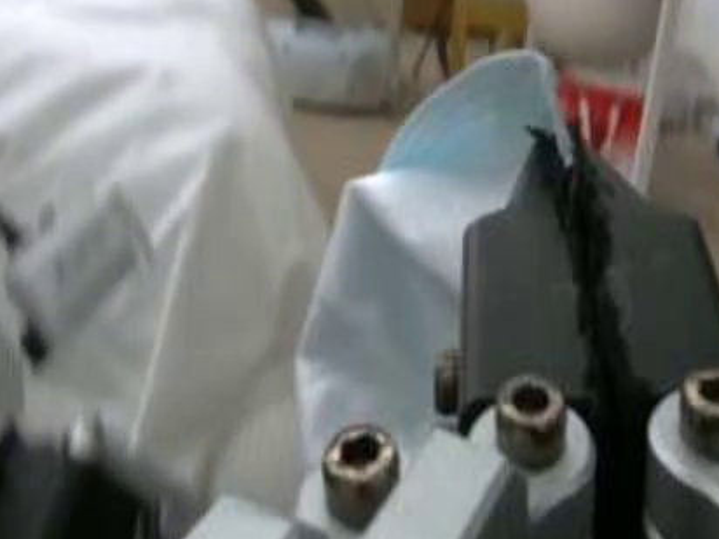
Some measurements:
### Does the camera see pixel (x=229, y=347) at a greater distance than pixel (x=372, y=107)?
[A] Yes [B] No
B

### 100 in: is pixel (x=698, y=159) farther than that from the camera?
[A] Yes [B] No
A

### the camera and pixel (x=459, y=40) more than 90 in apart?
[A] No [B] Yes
B

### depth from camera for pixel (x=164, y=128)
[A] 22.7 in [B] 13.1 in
A

